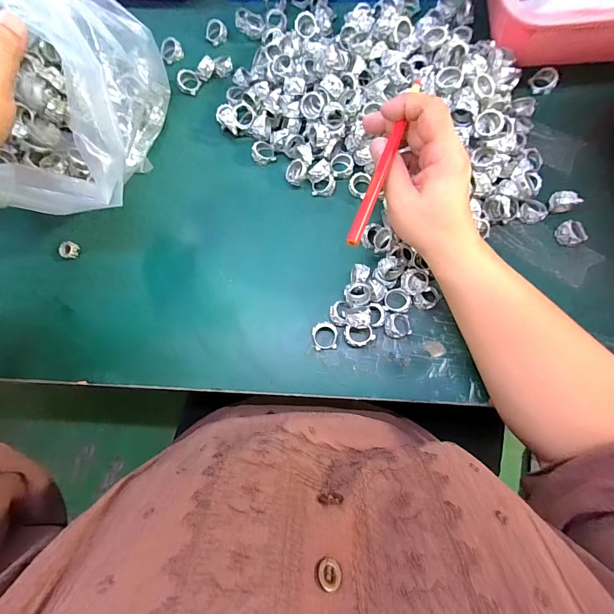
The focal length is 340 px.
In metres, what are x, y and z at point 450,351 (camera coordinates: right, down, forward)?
(0.132, 0.041, 0.311)

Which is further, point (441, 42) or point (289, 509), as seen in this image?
point (441, 42)

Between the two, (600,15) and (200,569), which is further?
(600,15)

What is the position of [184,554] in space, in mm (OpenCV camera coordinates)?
(-54, 110, 149)

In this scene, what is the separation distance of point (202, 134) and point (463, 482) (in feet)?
1.325

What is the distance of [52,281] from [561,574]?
1.485 feet

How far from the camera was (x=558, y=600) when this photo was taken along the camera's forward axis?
0.485ft

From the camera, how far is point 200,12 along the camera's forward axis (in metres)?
0.420

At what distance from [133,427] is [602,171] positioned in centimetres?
117.9

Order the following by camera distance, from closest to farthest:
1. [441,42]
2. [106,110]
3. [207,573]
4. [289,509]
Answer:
[207,573] < [289,509] < [106,110] < [441,42]

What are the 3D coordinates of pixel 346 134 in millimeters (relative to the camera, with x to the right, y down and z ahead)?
(41, -177, 346)

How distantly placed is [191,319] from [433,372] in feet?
0.774

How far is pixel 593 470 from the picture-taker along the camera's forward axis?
0.734 ft

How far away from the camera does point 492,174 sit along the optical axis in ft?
1.041

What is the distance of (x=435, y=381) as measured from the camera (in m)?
0.308

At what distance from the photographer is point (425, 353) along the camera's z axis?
0.313 meters

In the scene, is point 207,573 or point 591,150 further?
point 591,150

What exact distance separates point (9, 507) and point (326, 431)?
8.76 inches

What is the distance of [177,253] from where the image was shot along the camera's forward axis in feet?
1.130

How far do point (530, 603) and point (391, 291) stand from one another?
0.227m

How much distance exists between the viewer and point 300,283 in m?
0.332

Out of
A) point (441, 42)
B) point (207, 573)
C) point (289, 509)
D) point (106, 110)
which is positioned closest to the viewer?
point (207, 573)

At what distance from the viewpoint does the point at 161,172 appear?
1.217 feet
